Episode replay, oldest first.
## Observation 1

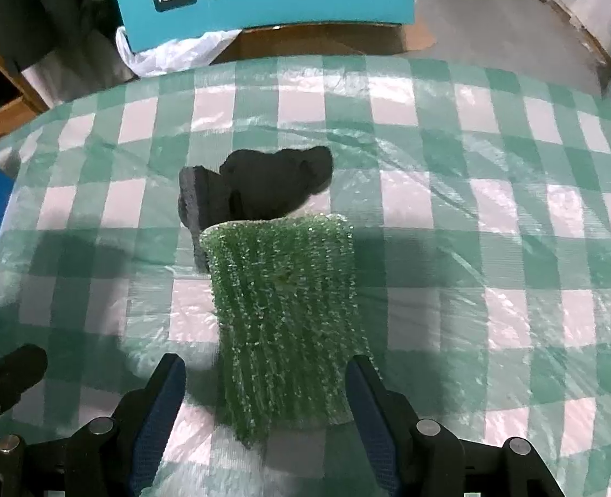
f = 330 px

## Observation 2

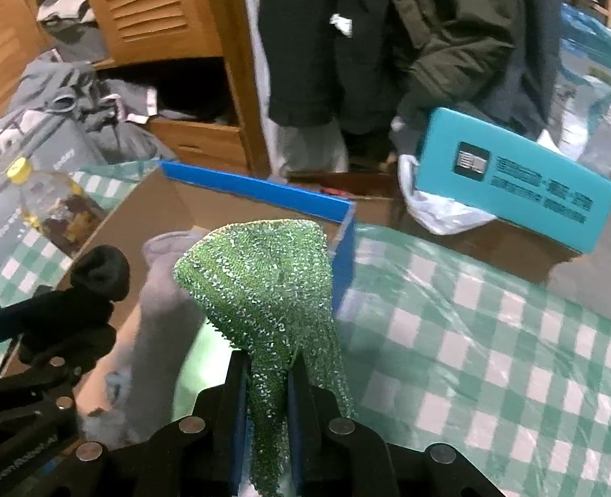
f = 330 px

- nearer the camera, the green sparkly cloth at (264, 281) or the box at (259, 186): the green sparkly cloth
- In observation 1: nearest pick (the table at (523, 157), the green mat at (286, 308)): the green mat
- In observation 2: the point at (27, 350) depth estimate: 12.3 cm
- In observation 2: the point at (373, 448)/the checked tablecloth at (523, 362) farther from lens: the checked tablecloth at (523, 362)
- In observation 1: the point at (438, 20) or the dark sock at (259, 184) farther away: the point at (438, 20)
